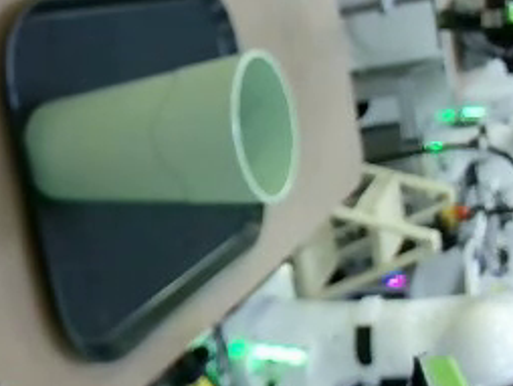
Determine whether the mint-green cup near (194, 134) is narrower than 20 centimetres. yes
What would the mint-green cup near (194, 134) measure tip to tip (centimetres)? Number only. 17.1
what is distance of the mint-green cup near (194, 134) to the camera
Answer in centimetres. Number only. 39.5
